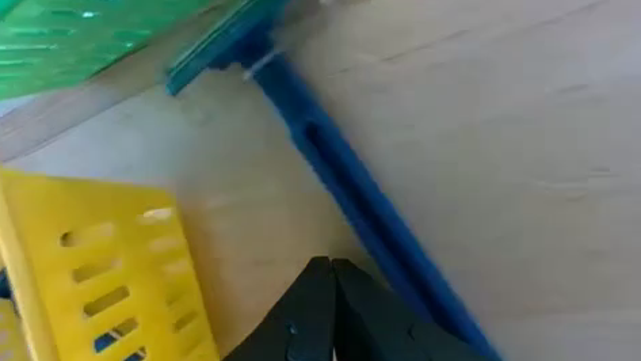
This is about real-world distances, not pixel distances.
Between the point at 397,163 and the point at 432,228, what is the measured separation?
17mm

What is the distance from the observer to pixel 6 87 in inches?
4.39

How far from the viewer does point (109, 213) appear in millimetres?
100

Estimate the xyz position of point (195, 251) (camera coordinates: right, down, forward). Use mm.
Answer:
(-38, 22, 131)

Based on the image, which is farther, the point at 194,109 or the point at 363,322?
the point at 194,109

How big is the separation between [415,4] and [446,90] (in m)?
0.020

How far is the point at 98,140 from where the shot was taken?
138mm

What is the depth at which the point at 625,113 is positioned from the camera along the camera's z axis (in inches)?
3.46

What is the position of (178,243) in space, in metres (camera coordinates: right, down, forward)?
(-0.042, 0.018, 0.125)

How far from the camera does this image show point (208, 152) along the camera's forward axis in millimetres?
123

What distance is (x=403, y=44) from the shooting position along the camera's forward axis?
10.0 centimetres

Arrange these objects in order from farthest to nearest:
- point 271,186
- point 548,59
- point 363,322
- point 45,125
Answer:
point 45,125 → point 271,186 → point 548,59 → point 363,322

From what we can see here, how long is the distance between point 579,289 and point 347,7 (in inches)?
3.13

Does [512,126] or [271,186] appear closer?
[512,126]

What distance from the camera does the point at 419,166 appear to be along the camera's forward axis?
10.3cm

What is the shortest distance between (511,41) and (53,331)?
0.106m

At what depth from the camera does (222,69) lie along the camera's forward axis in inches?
4.61

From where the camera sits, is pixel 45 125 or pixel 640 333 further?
pixel 45 125

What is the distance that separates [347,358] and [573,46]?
0.243 ft

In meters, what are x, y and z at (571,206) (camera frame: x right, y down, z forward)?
(0.051, 0.006, 0.094)

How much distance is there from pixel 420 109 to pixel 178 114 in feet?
0.222

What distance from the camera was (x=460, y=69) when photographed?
0.097m

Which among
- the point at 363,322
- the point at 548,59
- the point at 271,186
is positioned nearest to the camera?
the point at 363,322
